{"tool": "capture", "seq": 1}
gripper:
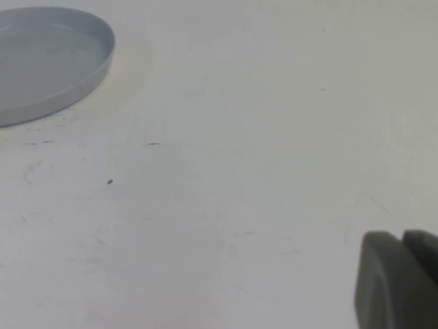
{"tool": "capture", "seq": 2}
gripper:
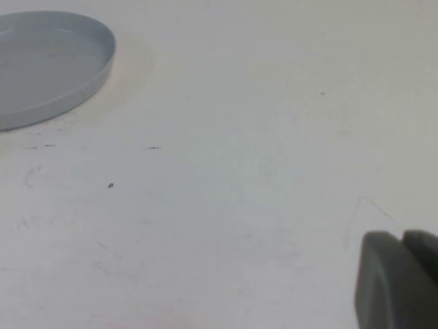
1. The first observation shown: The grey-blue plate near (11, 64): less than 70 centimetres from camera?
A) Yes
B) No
A) Yes
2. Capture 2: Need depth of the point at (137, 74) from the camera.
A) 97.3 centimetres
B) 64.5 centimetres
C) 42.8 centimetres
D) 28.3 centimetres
C) 42.8 centimetres
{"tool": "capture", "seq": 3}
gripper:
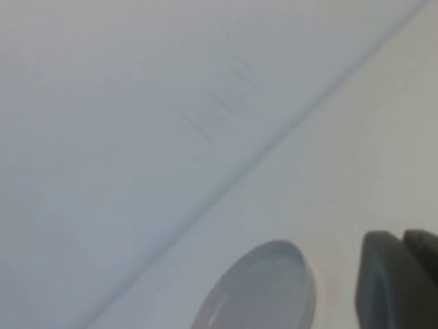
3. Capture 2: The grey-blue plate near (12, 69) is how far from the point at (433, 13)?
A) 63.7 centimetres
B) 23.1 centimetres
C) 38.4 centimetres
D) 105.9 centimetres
C) 38.4 centimetres
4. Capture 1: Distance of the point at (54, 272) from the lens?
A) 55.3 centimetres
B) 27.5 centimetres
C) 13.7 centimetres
B) 27.5 centimetres
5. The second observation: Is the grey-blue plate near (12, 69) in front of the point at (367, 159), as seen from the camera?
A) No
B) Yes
A) No
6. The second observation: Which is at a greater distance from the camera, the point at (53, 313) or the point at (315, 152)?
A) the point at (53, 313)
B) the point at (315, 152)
B) the point at (315, 152)
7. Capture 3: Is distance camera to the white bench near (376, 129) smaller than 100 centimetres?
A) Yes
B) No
A) Yes
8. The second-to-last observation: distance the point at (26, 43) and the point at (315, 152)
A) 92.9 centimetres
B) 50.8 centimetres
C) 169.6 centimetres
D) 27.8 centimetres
D) 27.8 centimetres
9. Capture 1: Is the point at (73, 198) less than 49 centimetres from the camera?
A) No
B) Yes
B) Yes
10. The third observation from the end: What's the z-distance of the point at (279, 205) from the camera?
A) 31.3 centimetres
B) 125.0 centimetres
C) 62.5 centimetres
A) 31.3 centimetres
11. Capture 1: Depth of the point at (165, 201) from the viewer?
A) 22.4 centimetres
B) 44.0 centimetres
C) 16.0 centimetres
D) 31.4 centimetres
D) 31.4 centimetres
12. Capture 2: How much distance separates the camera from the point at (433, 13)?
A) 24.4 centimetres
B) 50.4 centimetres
B) 50.4 centimetres
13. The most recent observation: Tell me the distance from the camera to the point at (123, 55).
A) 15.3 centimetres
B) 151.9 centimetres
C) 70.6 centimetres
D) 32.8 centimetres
C) 70.6 centimetres
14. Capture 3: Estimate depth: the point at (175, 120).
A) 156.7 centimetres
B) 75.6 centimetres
B) 75.6 centimetres
